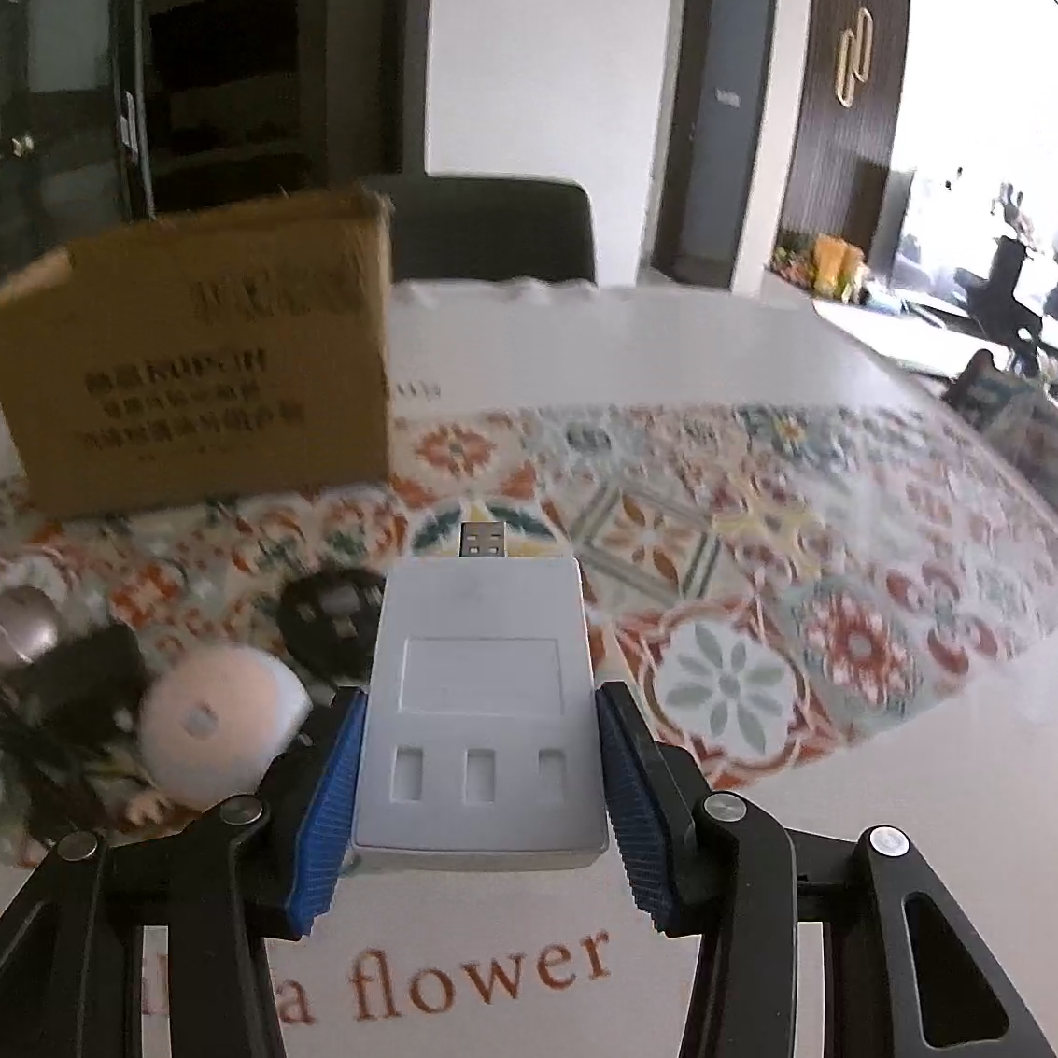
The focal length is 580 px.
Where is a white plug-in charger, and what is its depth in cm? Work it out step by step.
Location: (483, 740)
Edges: (369, 697), (593, 697)
Apparent span = 593 - 369 = 224 px
Real span ≈ 4.5 cm
Depth = focal length · real span / apparent span = 580 · 4.5 / 224 = 11.7 cm
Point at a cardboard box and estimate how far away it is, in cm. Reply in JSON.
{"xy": [188, 357], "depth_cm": 24.2}
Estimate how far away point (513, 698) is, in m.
0.113
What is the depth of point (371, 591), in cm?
24.0
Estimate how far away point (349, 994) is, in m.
0.145
